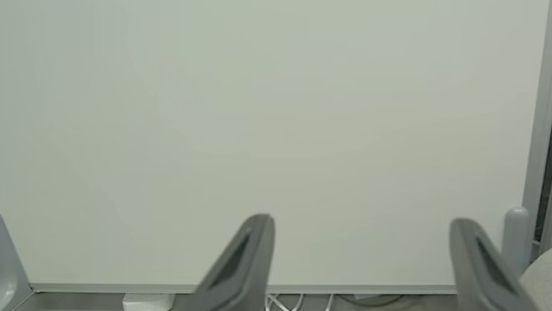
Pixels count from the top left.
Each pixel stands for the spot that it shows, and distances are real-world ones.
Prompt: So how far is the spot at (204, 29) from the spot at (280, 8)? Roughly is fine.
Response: 12 cm

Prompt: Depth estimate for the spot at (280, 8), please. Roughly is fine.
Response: 68 cm

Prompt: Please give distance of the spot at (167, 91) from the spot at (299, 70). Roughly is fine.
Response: 21 cm

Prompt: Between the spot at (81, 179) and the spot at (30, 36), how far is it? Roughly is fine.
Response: 24 cm

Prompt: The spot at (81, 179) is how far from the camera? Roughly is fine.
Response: 86 cm

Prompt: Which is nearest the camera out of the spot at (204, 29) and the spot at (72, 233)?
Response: the spot at (204, 29)

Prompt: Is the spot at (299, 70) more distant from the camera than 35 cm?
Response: yes

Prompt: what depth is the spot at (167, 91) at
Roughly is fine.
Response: 76 cm

